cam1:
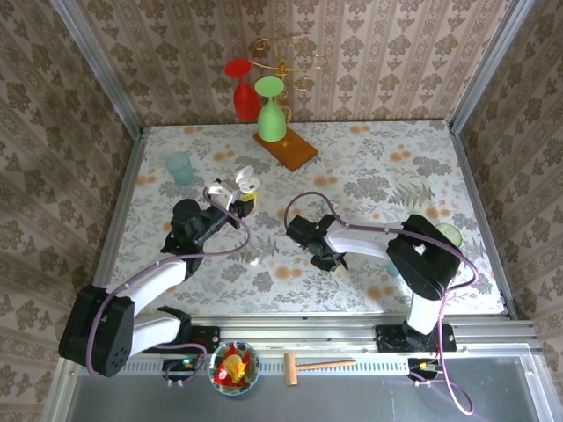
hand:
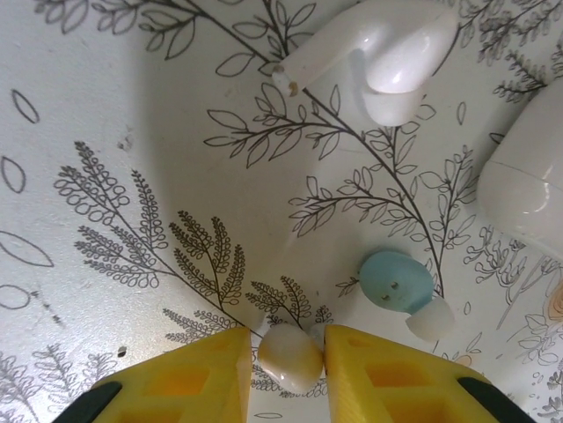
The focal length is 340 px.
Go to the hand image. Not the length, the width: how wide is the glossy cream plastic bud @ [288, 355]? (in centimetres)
1.8 centimeters.
